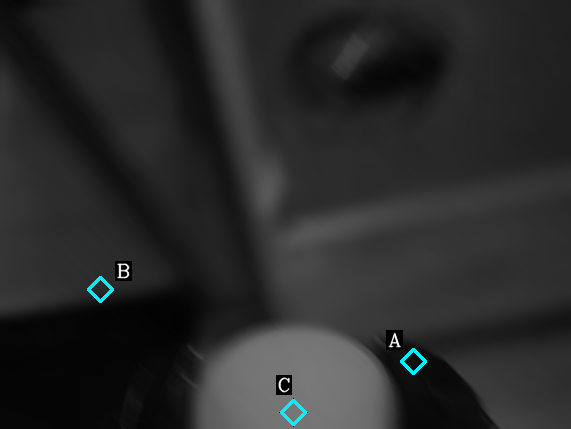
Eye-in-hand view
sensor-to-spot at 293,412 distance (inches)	3.4
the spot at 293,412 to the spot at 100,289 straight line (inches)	31.0
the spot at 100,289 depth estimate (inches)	32.4
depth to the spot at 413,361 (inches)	3.6
